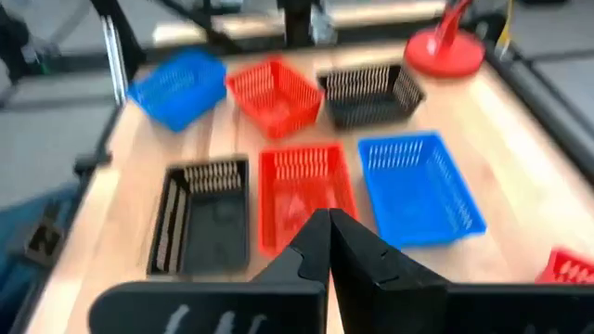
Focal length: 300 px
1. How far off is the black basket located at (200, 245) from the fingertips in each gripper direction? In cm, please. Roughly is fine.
left: 14, down: 17, forward: 23
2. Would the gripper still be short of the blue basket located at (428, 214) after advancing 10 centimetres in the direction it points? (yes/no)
Yes
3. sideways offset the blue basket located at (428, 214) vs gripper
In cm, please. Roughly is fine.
right: 16
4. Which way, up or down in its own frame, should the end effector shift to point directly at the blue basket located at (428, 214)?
down
